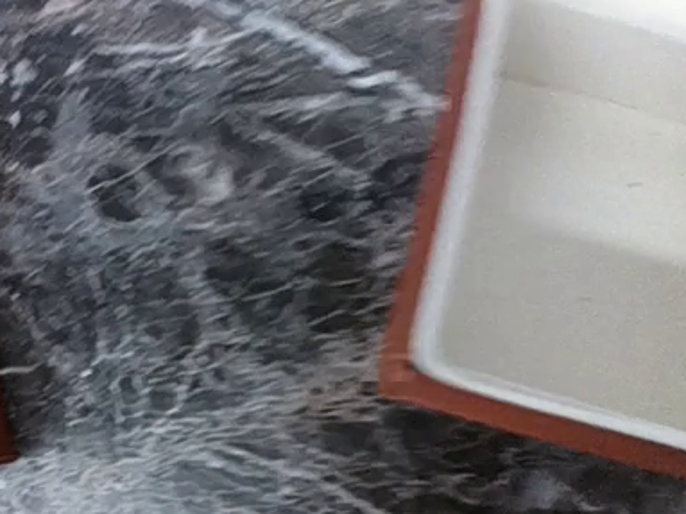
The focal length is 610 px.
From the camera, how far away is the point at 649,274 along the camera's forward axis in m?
0.135

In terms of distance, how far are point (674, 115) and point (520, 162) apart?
0.043 meters

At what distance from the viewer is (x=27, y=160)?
16.4cm

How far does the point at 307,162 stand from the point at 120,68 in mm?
64

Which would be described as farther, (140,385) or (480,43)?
(140,385)

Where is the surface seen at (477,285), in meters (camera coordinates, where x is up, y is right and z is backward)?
(-0.006, 0.031, -0.139)

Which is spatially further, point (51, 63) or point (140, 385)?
point (51, 63)

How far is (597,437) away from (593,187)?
0.077 metres

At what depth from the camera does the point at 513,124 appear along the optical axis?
0.474 feet

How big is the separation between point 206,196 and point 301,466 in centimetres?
7.2

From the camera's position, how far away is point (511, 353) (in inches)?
5.32

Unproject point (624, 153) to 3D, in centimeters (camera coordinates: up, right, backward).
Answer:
(2.6, 7.0, -14.1)

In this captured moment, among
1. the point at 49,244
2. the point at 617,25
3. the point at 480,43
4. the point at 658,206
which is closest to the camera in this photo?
the point at 480,43

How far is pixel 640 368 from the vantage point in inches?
5.17

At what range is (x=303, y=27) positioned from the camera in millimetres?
162

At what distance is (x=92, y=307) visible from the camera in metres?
0.153

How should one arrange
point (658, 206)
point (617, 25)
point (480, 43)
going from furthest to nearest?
point (658, 206), point (617, 25), point (480, 43)

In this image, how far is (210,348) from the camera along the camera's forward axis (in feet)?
0.485

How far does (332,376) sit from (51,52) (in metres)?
0.131

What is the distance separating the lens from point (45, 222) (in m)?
0.159

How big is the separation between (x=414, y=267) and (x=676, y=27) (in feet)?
0.390

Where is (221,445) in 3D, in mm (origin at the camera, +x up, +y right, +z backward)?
(-46, -29, -143)

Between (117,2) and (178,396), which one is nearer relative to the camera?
(178,396)
